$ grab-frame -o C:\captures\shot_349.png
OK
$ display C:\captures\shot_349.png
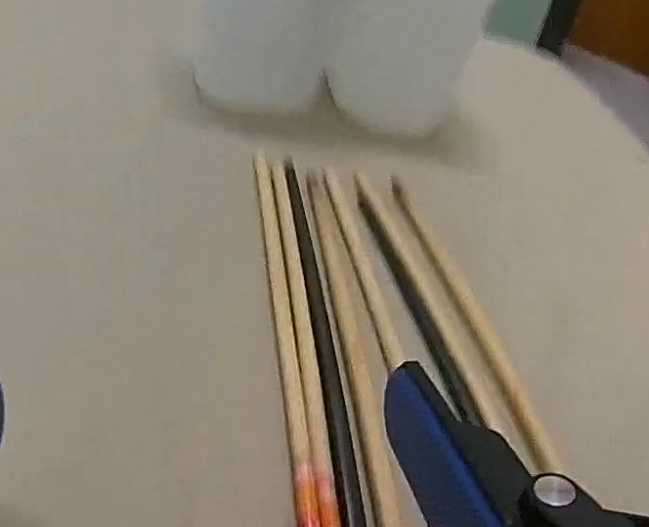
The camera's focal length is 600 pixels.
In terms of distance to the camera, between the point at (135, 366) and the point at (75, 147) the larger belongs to the point at (75, 147).
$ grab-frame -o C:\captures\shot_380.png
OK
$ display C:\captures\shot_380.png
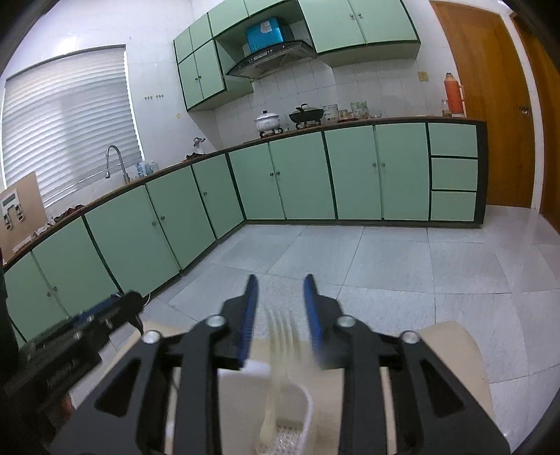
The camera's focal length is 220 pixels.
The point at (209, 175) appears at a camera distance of 172 cm.
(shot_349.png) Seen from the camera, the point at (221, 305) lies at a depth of 21 cm.
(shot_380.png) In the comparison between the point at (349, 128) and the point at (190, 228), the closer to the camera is the point at (349, 128).
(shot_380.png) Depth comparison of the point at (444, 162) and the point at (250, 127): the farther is the point at (250, 127).
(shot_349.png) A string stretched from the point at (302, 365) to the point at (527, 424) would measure 9 cm.
